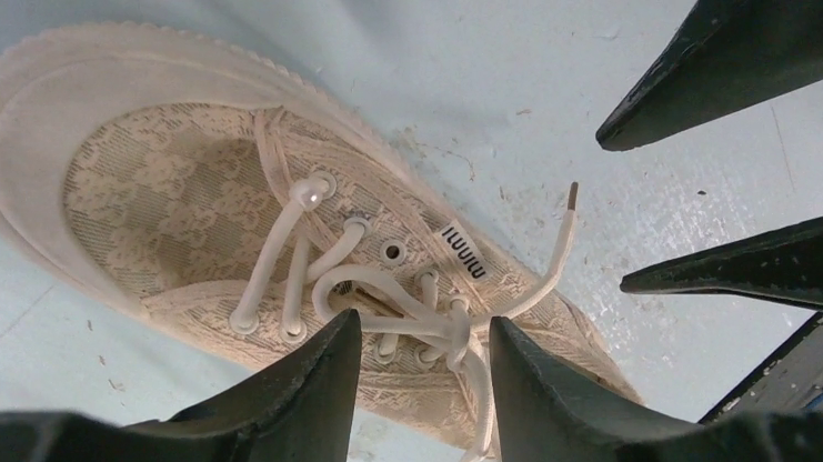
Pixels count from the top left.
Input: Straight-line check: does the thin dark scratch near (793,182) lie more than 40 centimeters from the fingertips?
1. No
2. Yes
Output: 1.
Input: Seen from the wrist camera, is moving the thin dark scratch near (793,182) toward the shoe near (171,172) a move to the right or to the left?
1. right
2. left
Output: 2.
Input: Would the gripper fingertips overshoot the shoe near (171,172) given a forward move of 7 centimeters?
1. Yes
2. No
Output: 1.
